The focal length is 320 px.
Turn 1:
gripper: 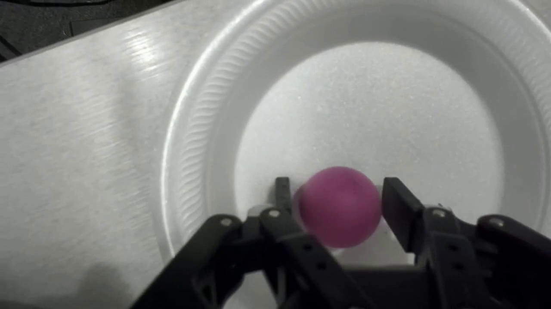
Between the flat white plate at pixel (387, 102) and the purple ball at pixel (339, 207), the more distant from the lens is the flat white plate.
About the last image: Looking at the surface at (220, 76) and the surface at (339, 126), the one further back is the surface at (339, 126).
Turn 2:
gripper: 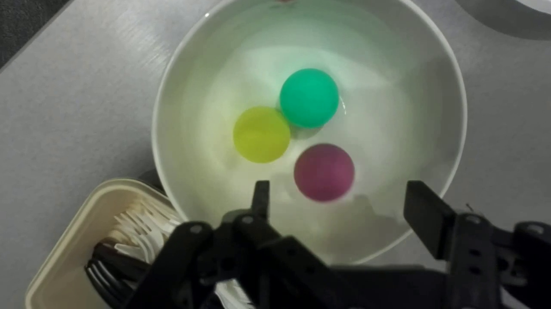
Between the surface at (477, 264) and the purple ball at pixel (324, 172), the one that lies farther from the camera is the purple ball at pixel (324, 172).
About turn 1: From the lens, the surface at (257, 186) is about 16.6 cm away.
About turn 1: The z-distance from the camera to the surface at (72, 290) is 16.5 cm.
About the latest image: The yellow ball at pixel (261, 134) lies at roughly 21.2 cm from the camera.
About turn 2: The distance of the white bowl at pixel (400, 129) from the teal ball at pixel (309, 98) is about 6.9 cm.
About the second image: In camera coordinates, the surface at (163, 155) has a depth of 18.0 cm.
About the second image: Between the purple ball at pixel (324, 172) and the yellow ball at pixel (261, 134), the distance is 5.5 cm.
